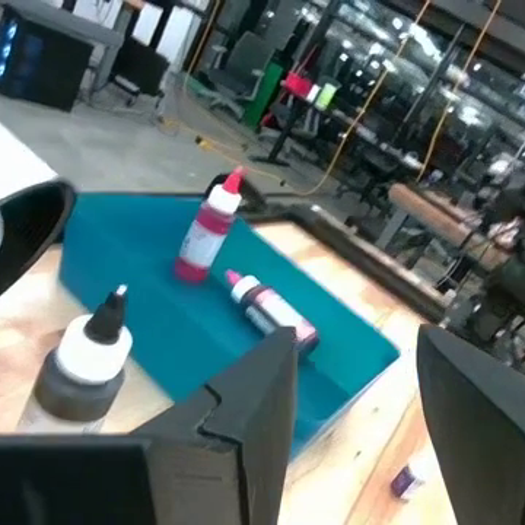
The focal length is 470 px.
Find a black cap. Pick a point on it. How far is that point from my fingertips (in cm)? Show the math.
Where the fingertips would meet: at (362, 351), depth: about 11.0 cm
Black cap: at (105, 323), depth: about 19.3 cm
Ahead = object depth - fingertip depth = 19.3 - 11.0 = 8.3 cm
Right of the fingertips: about -9.7 cm
Down from the fingertips: about 0.3 cm
Straight-line distance = sqrt(ahead^2 + right^2 + down^2) = sqrt(8.3^2 + (-9.7)^2 + 0.3^2) = 12.8 cm
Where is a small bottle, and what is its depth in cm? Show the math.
Location: (79, 379)
Edge pixels: (53, 351), (123, 380)
Size in pixels = sqrt((123 - 53)^2 + (380 - 351)^2) = 76 px
Physical size: about 3.1 cm
Depth = focal length * physical size / size in pixels = 470 * 3.1 / 76 = 19.2 cm
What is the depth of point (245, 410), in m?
0.07
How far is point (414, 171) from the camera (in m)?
4.17
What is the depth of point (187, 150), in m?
3.76
